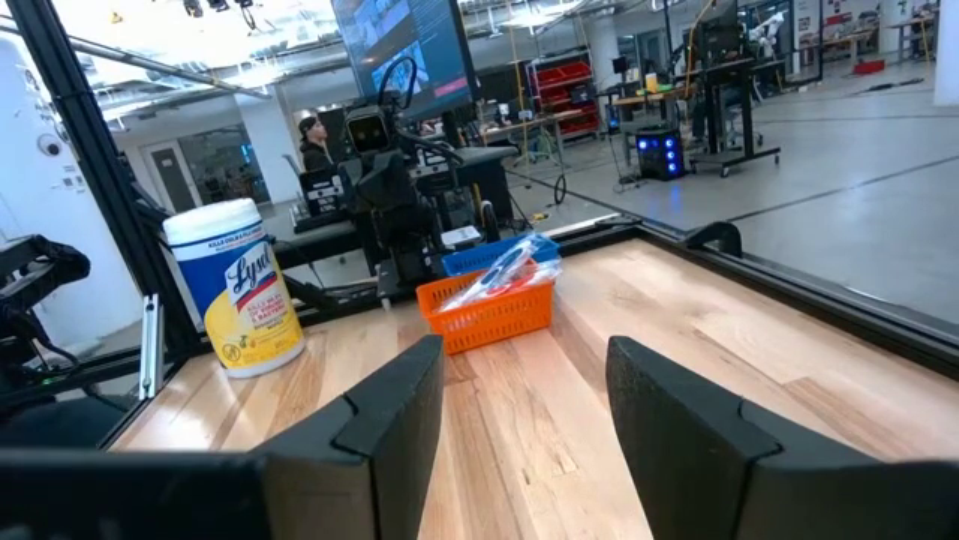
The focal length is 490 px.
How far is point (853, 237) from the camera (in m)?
2.62
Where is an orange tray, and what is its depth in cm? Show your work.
Pixel: (514, 314)
Edges: (429, 321), (551, 290)
Span in pixels = √((551 - 429)² + (321 - 290)²) = 126 px
True span ≈ 13.4 cm
Distance from the camera = focal length · true span / span in pixels = 490 · 13.4 / 126 = 52.1 cm
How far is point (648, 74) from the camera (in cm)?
505.6
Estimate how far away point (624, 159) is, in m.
5.32
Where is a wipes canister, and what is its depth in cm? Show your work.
Pixel: (218, 242)
Edges: (205, 206), (266, 370)
Span in pixels = √((266 - 205)² + (370 - 206)²) = 175 px
True span ≈ 21.1 cm
Distance from the camera = focal length · true span / span in pixels = 490 · 21.1 / 175 = 59.1 cm
